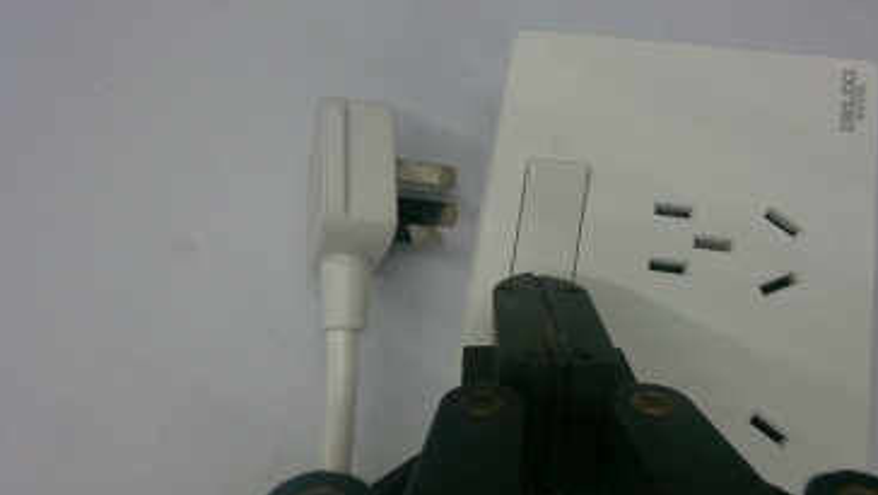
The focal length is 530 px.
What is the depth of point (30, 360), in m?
0.148
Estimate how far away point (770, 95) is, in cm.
11.7
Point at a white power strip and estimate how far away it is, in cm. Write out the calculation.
Pixel: (683, 179)
Endpoints: (479, 244), (871, 280)
Size in the image = √((871 - 479)² + (280 - 244)²) = 394 px
True size ≈ 8.3 cm
Distance from the camera = focal length × true size / size in the image = 530 × 8.3 / 394 = 11.2 cm
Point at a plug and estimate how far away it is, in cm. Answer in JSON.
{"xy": [360, 216], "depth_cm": 11.0}
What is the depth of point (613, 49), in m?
0.123
